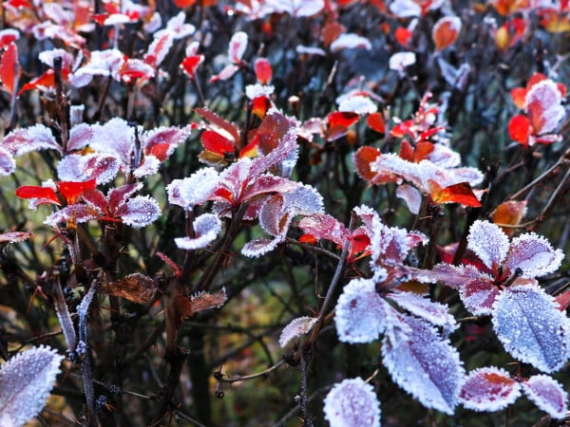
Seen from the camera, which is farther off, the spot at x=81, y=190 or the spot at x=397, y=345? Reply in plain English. Between the spot at x=81, y=190 and the spot at x=397, y=345, the object deeper in the scene is the spot at x=81, y=190.
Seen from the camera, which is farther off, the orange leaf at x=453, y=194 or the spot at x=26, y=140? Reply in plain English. Between the orange leaf at x=453, y=194 and the spot at x=26, y=140, the object deeper in the scene is the spot at x=26, y=140.
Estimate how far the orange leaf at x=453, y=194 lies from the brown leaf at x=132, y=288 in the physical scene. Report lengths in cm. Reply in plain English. The straight-line distance between the brown leaf at x=132, y=288 and the orange leaf at x=453, y=194 is 12.5 cm.
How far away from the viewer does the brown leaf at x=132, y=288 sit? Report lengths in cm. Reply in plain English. From the viewpoint of this photo, the brown leaf at x=132, y=288 is 34.3 cm away.
